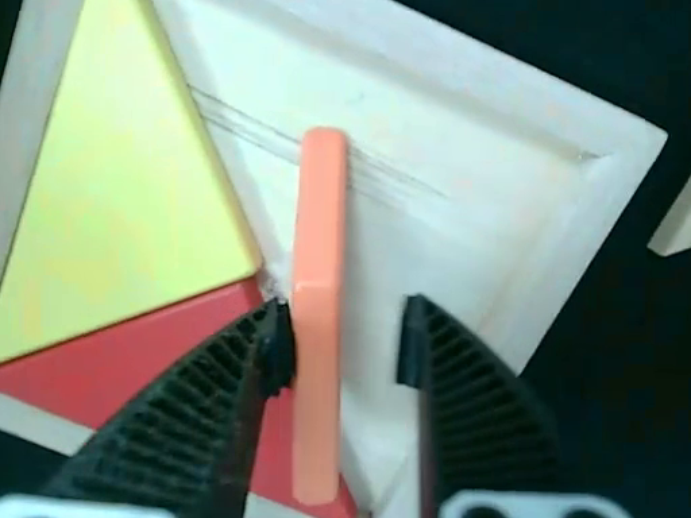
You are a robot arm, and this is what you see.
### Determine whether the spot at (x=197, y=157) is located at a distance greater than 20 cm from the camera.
no

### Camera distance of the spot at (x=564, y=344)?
roughly 14.2 cm

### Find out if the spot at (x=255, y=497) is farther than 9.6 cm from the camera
yes

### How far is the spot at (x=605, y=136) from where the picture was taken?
roughly 12.2 cm

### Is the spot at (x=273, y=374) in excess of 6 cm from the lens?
yes

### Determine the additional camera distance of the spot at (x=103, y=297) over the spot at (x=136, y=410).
roughly 4.1 cm

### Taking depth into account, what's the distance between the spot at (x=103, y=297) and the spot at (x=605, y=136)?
roughly 11.1 cm

